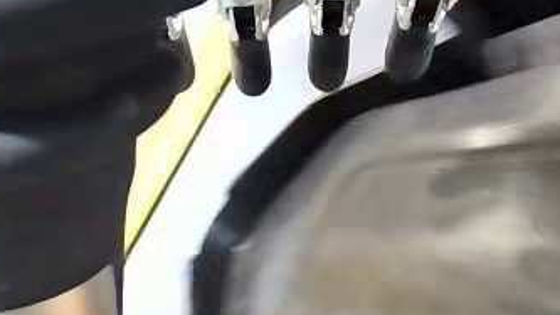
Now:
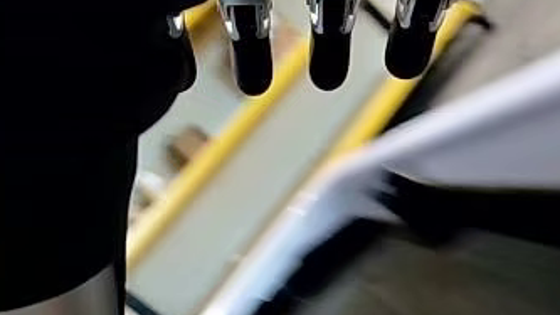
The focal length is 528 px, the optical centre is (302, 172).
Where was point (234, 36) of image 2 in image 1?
on the gripper
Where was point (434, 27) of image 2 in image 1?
on the gripper
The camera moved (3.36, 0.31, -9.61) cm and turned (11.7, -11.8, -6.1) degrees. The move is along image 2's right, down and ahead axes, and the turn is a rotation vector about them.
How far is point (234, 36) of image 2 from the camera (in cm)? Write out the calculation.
Same point in image 1: it moves with the camera, so can't triangulate
Estimated depth ≈ 17.2 cm
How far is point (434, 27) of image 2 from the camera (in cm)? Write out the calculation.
Same point in image 1: it moves with the camera, so can't triangulate
Estimated depth ≈ 15.7 cm
